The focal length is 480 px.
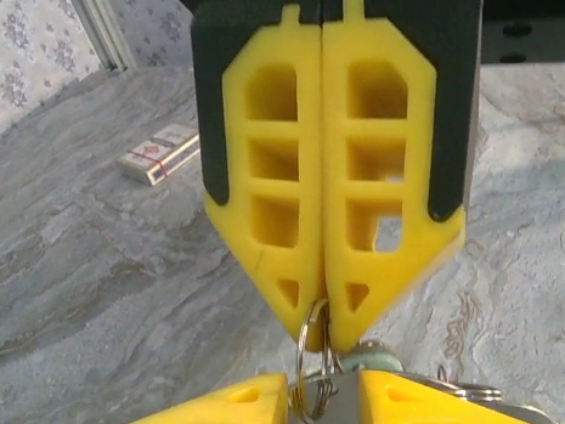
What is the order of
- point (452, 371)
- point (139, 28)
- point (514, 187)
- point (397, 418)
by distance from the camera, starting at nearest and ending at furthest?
1. point (397, 418)
2. point (452, 371)
3. point (514, 187)
4. point (139, 28)

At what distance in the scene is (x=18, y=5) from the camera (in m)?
0.722

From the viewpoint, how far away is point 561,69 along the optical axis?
0.498 metres

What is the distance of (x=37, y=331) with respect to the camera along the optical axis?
0.378 meters

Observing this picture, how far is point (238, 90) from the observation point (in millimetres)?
92

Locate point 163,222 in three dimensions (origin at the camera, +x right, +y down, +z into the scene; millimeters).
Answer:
(-109, 10, 448)

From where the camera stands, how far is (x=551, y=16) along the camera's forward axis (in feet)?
0.345

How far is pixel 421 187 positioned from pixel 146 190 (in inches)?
17.54

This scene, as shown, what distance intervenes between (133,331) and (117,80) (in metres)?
0.513

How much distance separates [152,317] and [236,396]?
11.72 inches

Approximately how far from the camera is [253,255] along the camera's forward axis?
0.320 feet

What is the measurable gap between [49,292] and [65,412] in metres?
0.126

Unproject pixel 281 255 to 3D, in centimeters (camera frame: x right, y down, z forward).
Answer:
(0.0, 0.9, 9.5)

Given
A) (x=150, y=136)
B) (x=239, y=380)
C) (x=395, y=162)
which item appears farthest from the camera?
(x=150, y=136)

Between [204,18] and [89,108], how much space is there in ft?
2.181

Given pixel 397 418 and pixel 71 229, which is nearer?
pixel 397 418

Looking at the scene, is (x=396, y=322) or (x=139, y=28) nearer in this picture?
(x=396, y=322)

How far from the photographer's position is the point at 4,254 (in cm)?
46.8

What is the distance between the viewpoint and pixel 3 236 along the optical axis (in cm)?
49.2

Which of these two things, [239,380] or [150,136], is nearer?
[239,380]

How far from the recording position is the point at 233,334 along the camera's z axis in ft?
1.088

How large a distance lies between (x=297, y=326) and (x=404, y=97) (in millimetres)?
49

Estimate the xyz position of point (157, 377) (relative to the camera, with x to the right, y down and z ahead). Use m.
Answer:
(-0.083, 0.110, 0.319)
